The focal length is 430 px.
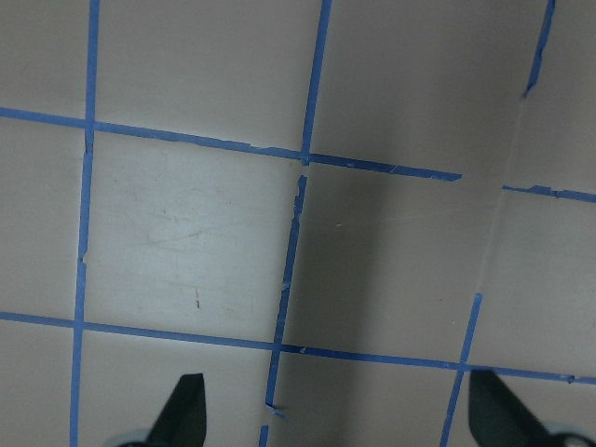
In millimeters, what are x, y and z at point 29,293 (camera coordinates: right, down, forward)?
(-322, 81, 511)

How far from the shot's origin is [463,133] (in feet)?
1.63

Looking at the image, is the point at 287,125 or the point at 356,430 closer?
the point at 287,125

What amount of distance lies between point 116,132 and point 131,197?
0.242 feet

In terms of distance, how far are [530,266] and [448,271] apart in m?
0.10

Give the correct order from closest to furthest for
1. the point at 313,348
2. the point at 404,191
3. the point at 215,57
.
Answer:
the point at 215,57, the point at 404,191, the point at 313,348

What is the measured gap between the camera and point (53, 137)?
47.6 cm

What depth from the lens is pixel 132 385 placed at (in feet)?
1.78

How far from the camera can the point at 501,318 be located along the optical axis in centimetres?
54.9

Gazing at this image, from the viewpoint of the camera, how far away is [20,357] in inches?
20.74

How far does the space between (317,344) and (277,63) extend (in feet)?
1.10

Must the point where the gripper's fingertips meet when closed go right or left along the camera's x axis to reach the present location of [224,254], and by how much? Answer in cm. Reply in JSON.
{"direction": "left", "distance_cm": 10.3}

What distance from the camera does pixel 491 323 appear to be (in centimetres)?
55.0

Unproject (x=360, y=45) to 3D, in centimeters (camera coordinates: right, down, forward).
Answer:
(6.6, -19.7, 47.2)

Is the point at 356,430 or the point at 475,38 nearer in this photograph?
the point at 475,38

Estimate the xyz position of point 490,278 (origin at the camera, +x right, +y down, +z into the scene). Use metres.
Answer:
(0.236, 0.067, 0.537)

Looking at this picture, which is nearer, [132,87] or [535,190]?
[132,87]

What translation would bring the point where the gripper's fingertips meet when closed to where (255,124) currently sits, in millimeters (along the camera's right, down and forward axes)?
(-63, -171, 324)

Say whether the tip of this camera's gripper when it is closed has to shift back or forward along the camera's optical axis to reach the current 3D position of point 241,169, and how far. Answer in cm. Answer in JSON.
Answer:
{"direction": "forward", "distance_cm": 33.4}

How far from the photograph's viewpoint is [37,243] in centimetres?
49.9

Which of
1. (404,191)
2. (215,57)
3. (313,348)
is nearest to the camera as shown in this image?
(215,57)

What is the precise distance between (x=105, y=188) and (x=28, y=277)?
0.14 meters

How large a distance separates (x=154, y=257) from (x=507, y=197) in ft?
1.40

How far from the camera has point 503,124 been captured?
0.50 meters

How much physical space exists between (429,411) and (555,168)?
1.135ft

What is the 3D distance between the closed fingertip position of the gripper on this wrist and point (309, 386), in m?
0.42

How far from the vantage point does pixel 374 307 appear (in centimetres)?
53.7
